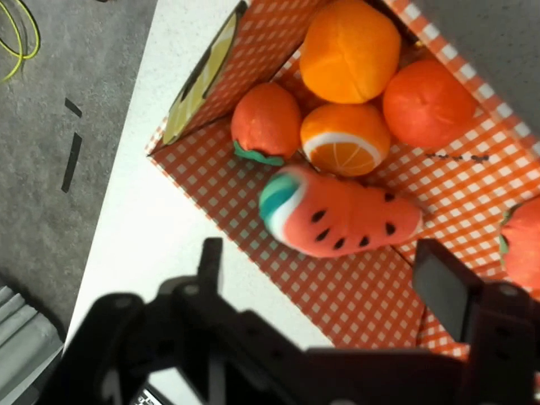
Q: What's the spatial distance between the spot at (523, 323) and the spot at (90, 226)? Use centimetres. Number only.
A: 262
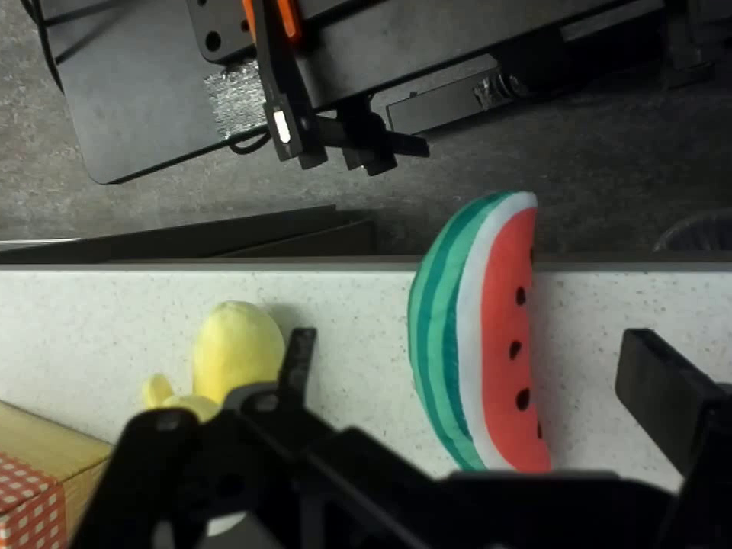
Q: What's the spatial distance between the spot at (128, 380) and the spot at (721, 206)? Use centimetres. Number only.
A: 94
